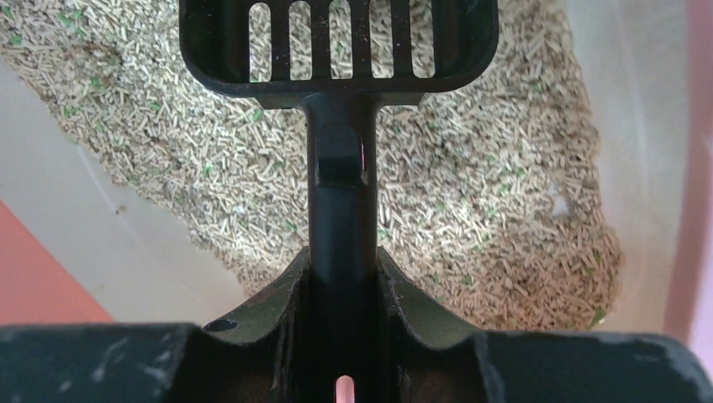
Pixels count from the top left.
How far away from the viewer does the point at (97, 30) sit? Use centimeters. 18
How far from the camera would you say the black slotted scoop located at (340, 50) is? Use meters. 0.15
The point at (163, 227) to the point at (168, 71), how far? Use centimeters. 10
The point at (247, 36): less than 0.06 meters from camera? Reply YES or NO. NO
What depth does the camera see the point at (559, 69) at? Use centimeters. 15
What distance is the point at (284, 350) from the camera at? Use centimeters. 7
